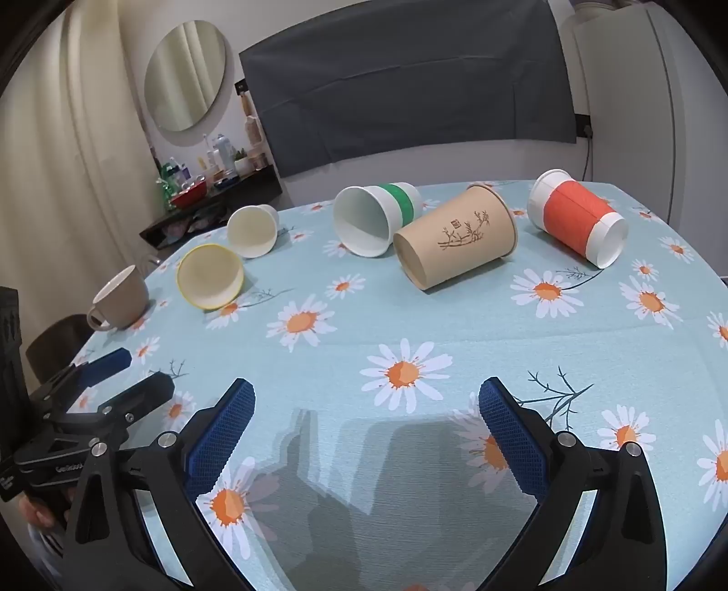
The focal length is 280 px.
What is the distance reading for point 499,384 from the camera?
100 mm

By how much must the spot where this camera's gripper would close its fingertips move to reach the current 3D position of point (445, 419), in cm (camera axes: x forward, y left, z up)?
(0.4, -4.2, -2.5)

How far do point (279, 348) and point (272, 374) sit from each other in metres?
0.026

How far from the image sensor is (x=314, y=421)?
0.495 feet

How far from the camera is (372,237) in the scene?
297 mm

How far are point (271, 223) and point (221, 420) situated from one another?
1.052 ft

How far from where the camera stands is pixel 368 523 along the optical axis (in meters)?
0.098

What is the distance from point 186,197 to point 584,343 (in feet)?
3.895

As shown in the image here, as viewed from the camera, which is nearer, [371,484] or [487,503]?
[487,503]

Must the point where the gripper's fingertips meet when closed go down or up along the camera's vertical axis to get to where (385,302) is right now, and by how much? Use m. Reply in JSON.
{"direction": "up", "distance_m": 0.037}

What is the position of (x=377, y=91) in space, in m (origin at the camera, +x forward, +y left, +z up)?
(0.742, -0.048, 0.706)

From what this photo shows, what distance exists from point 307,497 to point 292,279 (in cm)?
22.3

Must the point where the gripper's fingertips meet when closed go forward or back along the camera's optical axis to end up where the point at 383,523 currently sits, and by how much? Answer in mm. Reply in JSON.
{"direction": "back", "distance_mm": 32}

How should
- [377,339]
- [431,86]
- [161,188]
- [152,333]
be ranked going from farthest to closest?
[161,188] → [431,86] → [152,333] → [377,339]

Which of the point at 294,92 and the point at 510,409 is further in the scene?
the point at 294,92

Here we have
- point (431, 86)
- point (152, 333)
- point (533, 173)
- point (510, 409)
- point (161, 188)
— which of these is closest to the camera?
point (510, 409)

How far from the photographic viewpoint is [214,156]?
0.978m

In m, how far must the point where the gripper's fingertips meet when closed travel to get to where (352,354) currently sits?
0.059

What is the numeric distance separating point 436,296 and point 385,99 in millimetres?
866

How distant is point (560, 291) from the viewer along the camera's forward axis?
7.09 inches

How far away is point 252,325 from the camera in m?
0.243

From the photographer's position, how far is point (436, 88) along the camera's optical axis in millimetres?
691

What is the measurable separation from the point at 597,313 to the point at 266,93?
117.4cm

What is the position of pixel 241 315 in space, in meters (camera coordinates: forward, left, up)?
(0.261, 0.122, -0.013)

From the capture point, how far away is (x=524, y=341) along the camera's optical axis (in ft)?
0.515

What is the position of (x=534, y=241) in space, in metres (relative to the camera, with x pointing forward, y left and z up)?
(0.242, -0.174, 0.062)
